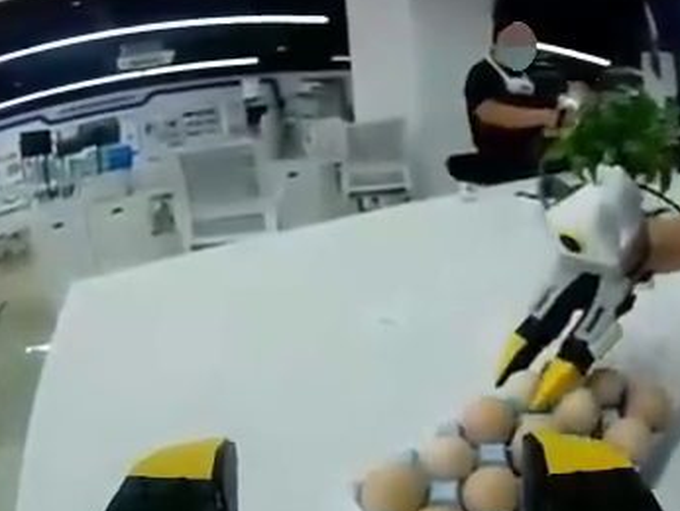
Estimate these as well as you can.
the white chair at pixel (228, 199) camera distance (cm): 201.6
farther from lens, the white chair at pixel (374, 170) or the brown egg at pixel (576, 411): white chair
